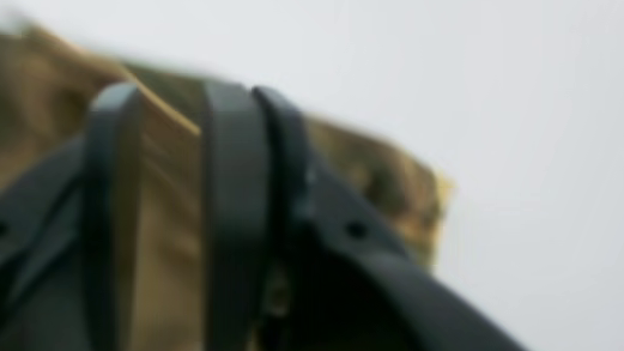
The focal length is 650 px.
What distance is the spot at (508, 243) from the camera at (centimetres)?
23.3 cm
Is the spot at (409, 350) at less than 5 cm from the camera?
No
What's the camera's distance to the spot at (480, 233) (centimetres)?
23.4 cm
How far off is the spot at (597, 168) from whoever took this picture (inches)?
9.2 in
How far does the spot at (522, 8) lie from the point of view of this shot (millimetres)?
250 mm
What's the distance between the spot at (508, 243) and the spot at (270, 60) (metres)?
0.109 m
